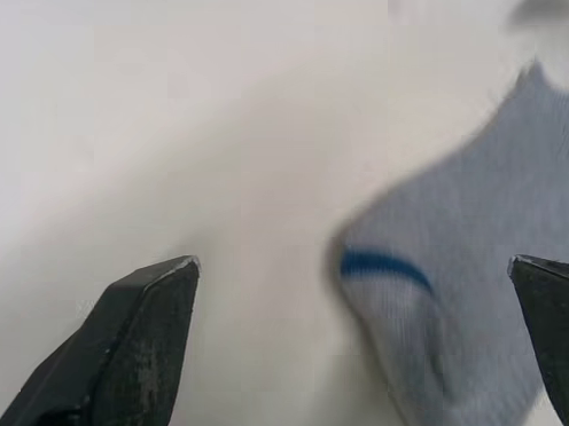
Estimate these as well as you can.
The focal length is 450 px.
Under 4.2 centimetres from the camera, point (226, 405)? No.
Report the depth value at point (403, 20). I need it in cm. 19 centimetres.
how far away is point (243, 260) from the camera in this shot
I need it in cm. 12 centimetres.
